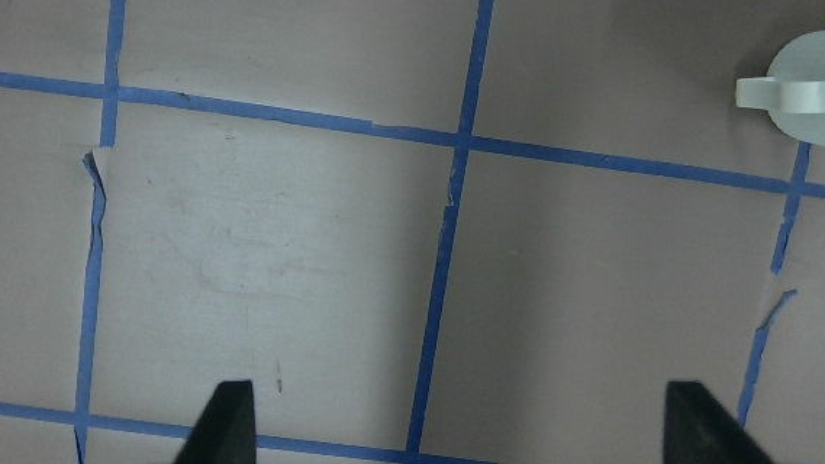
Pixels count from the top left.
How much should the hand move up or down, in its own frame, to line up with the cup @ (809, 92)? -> Up by 0.070 m
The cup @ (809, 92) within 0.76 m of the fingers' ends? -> Yes
